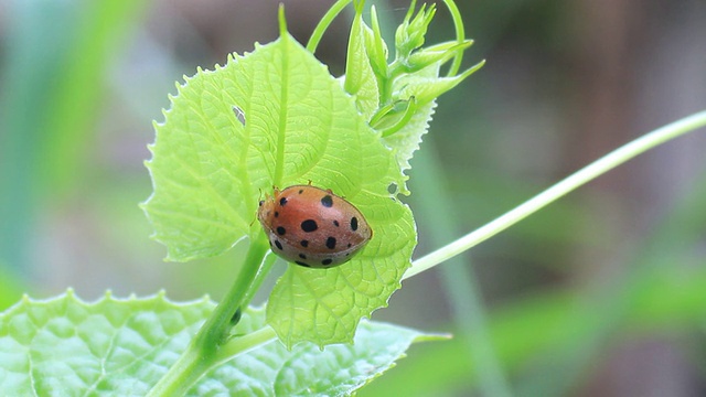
The green leaf located at <278, 156> appears at a camera distance of 8.1 centimetres.
From the green leaf located at <278, 156> to the small leaf located at <361, 70> it is 0.7 centimetres.
The photo places the small leaf located at <361, 70> at a depth of 7.9 centimetres.
The Euclidean distance from the ladybug shell located at <312, 226> to point <387, 167> measures 1.4 centimetres.
The ladybug shell located at <312, 226> is at a depth of 8.9 centimetres.
The camera is separated from point <136, 340> by 9.1 centimetres.
Point <387, 167> lies at roughly 7.7 centimetres from the camera.
